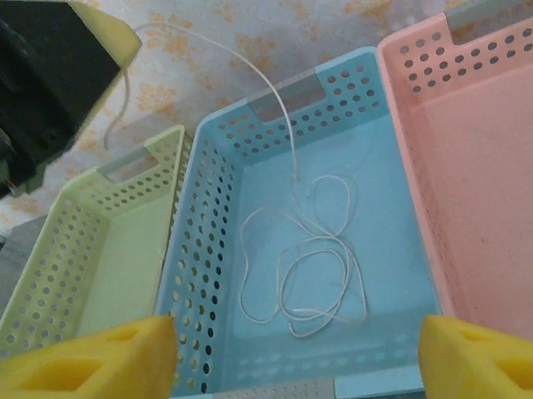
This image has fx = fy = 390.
Would a 40 cm forward shift leave the gripper's fingertips short of the pink basket at pixel (491, 199)? Yes or no? No
Is the blue basket at pixel (201, 250) within a 46 cm straight-line reach from the fingertips of the gripper? Yes or no? Yes
What lateral direction should the gripper take to approach the pink basket at pixel (491, 199)? Right
